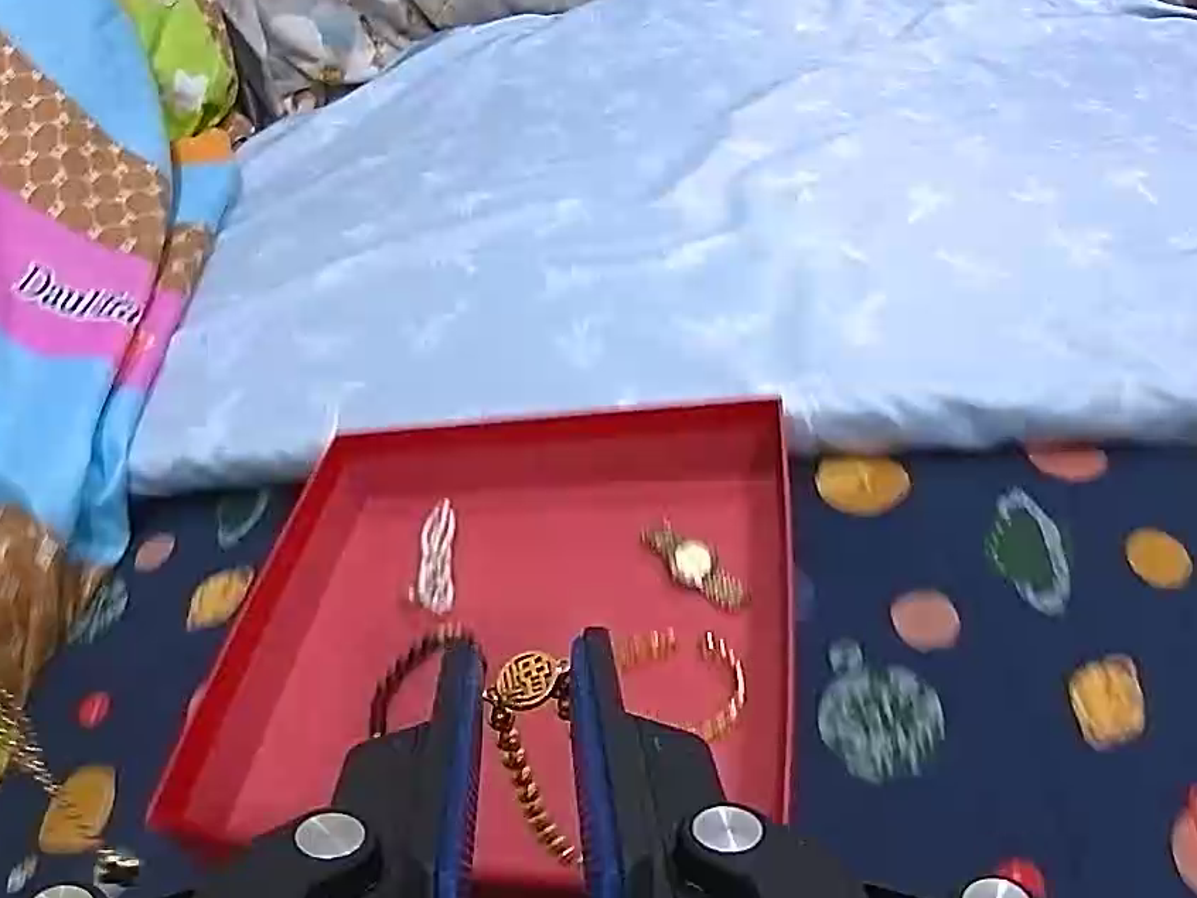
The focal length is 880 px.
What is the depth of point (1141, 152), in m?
0.549
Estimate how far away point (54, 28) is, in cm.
67.7
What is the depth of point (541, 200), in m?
0.668
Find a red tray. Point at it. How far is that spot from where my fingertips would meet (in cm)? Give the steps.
Where the fingertips would meet: at (535, 692), depth ≈ 12.9 cm
Red tray: at (551, 498), depth ≈ 46.2 cm
Ahead = object depth - fingertip depth = 46.2 - 12.9 = 33.3 cm
Right of the fingertips ≈ 1.1 cm
Down from the fingertips ≈ -1.1 cm
Distance = sqrt(ahead^2 + right^2 + down^2) = sqrt(33.3^2 + 1.1^2 + (-1.1)^2) = 33.3 cm
